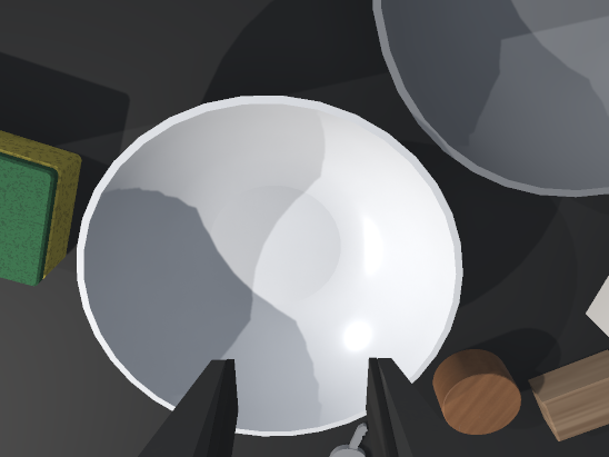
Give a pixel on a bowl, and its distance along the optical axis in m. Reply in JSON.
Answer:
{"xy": [269, 259], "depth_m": 0.257}

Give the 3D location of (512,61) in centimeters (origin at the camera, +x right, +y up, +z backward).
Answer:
(9.3, 7.4, -22.0)

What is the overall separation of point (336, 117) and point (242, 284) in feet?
0.37

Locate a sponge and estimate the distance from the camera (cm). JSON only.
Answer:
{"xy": [7, 201], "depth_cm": 21.4}

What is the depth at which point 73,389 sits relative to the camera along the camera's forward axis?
294 mm

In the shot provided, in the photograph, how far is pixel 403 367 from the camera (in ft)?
0.78

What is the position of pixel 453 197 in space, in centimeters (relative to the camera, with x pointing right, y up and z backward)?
(7.6, 1.6, -24.9)

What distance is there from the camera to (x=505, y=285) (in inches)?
10.58

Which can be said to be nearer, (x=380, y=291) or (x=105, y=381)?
(x=380, y=291)

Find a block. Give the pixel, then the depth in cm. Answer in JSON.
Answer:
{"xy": [585, 395], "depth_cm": 27.2}

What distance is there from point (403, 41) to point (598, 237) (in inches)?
6.01

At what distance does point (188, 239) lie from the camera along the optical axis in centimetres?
25.1

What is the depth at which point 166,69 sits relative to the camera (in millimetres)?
224

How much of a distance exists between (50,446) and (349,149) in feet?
0.88

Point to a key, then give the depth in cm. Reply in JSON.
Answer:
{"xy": [349, 455], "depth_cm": 31.1}

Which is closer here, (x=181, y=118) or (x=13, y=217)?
(x=181, y=118)

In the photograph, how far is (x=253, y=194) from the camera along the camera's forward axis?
243 millimetres

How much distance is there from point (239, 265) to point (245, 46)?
0.355ft

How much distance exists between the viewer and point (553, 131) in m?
0.22

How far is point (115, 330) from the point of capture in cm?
22.8

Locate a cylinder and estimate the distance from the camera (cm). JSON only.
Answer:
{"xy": [476, 391], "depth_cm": 26.9}

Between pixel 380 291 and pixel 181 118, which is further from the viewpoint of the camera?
pixel 380 291
